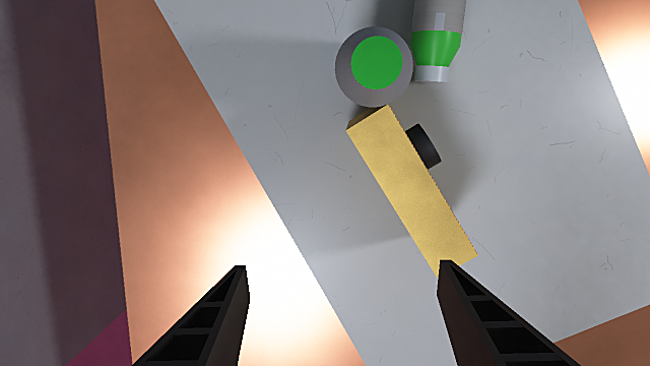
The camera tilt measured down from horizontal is 77 degrees.
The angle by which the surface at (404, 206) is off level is 0 degrees.
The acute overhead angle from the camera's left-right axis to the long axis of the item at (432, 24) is 86 degrees.
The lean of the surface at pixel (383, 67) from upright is 90 degrees.
